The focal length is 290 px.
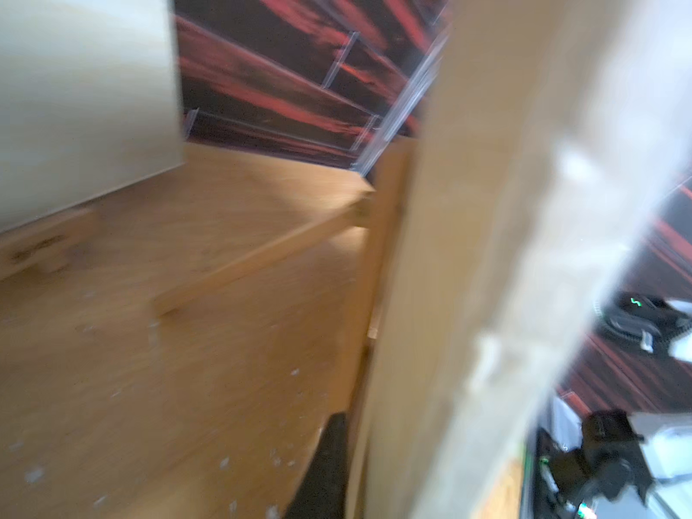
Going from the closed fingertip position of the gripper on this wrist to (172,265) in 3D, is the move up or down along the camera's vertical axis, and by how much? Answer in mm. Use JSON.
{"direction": "up", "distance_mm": 45}

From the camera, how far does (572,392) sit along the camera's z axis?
2.212 feet

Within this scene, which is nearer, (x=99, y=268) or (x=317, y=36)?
(x=99, y=268)

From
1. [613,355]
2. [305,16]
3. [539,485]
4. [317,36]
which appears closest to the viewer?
[539,485]

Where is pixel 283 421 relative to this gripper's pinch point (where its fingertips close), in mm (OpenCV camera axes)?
(-67, 97, 193)

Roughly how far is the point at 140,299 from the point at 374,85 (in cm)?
66.5

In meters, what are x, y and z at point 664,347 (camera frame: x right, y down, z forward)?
(0.378, 0.097, 0.318)

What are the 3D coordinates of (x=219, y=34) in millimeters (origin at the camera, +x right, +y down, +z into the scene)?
(-174, -294, 422)

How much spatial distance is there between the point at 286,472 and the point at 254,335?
0.130 m

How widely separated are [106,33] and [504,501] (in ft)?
2.089

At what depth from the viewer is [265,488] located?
0.801ft

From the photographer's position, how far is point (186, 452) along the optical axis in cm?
23.2

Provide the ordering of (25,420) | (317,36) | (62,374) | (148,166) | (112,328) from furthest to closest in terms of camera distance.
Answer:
(317,36) > (148,166) > (112,328) > (62,374) > (25,420)

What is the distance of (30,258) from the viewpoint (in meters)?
0.218

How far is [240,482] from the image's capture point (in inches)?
9.35

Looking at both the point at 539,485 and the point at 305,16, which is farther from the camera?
the point at 305,16

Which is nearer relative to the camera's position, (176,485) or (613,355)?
(176,485)

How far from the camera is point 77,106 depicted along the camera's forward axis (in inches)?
9.61

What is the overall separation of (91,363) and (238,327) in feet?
0.395

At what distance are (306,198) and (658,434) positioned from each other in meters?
0.657

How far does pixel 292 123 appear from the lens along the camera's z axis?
2.073 ft

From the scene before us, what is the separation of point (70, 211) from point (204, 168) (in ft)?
0.841

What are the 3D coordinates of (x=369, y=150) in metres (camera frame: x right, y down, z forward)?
(0.074, -0.306, 0.878)

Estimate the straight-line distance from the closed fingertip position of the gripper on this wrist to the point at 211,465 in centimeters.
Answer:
20.6

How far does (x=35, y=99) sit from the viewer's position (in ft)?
0.714

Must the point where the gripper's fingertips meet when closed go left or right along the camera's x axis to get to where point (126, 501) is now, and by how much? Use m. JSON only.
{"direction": "left", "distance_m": 0.150}

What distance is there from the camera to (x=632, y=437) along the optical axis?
366 mm
